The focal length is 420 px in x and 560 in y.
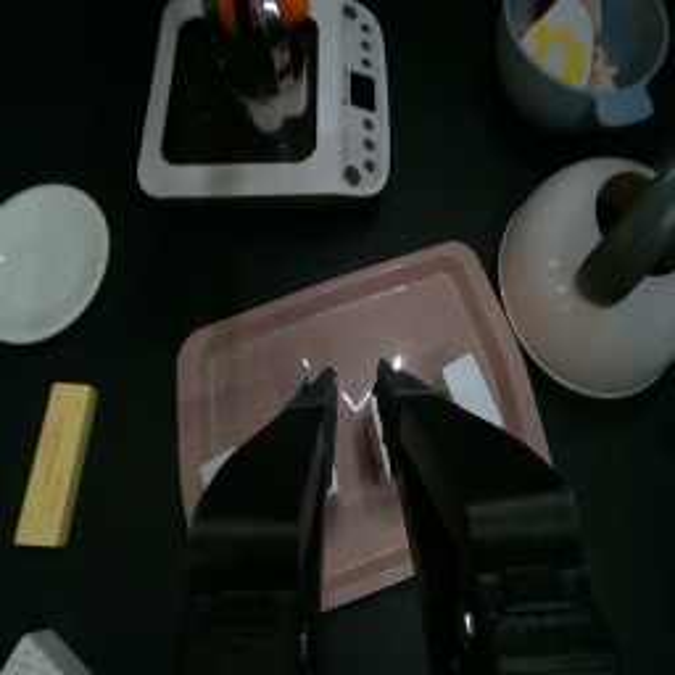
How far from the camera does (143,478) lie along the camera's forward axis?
26.6 cm

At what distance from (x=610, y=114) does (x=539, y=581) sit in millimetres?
317

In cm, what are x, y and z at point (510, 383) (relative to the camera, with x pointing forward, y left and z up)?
(26.8, -11.2, -2.2)

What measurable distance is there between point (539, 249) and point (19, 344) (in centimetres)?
36.7

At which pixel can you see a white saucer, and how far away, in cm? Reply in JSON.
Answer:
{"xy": [54, 264], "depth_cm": 32.0}

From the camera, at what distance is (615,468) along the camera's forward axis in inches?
10.09

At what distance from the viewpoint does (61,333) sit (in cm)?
30.4

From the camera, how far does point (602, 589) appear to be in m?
0.23

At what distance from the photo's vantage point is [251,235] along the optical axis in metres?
0.33

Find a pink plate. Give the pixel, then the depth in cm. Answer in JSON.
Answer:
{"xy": [365, 539], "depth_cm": 25.7}

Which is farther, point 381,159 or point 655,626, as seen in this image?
point 381,159

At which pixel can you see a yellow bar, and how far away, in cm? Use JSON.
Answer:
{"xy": [54, 462], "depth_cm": 26.7}

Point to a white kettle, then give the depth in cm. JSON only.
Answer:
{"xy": [605, 264], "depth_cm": 22.6}

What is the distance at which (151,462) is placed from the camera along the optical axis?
0.27 metres

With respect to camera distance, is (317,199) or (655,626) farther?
(317,199)

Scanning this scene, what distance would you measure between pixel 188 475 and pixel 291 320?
4.04 inches

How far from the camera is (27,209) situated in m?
0.34

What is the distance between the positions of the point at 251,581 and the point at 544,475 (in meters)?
0.06

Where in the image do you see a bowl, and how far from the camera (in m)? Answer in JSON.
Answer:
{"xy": [589, 54], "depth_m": 0.331}

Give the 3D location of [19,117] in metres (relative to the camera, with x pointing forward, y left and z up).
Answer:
(0.387, 0.300, 0.157)

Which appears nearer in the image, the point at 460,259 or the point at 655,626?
the point at 655,626

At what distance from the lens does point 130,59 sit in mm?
412
